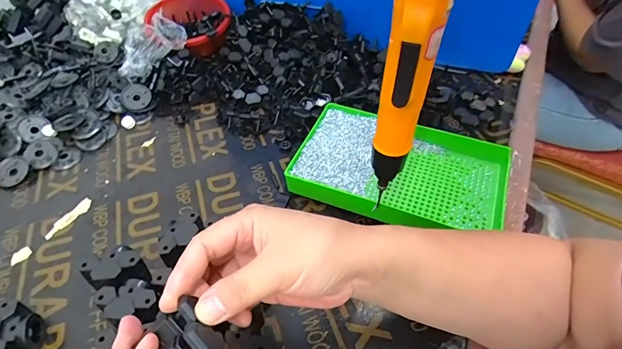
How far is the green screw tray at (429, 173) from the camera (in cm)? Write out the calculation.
Endpoints: (295, 153), (505, 206)
True span ≈ 26.9 cm
Apparent span = √((505 - 295)² + (206 - 153)²) = 217 px
Focal length ≈ 380 px
Depth = focal length × true span / apparent span = 380 × 26.9 / 217 = 47.1 cm
